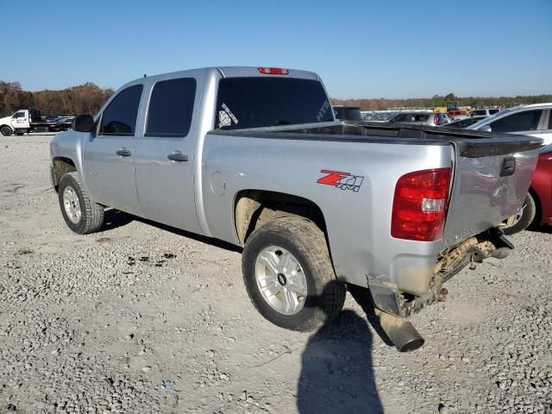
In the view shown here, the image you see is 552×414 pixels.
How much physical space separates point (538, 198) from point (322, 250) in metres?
3.56

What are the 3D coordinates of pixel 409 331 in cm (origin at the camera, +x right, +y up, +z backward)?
(81, -76, -260)

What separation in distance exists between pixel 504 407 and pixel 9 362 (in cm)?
321

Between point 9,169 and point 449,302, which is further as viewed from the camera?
point 9,169

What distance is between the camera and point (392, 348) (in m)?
3.08

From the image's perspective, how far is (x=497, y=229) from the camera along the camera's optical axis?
11.3ft

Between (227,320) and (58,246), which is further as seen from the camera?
(58,246)

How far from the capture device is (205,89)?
374cm

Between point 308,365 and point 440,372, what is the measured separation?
0.87 m

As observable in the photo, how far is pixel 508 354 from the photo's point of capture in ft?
9.76

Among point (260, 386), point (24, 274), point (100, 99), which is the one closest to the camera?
point (260, 386)

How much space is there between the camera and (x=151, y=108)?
437cm

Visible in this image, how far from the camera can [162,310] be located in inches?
146

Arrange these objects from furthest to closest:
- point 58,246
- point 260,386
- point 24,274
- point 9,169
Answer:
point 9,169
point 58,246
point 24,274
point 260,386

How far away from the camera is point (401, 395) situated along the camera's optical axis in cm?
259

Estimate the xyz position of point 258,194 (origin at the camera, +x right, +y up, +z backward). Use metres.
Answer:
(-0.14, 0.10, -3.42)

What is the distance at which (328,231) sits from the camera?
284 centimetres

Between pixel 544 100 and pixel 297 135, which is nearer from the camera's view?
pixel 297 135

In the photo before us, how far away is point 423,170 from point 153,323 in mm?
2429

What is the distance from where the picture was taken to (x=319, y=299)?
119 inches

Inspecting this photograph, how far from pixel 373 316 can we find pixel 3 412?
8.63 feet

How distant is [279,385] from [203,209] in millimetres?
1661

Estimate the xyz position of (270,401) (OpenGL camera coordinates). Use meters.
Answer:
(-0.03, -1.17, -2.57)
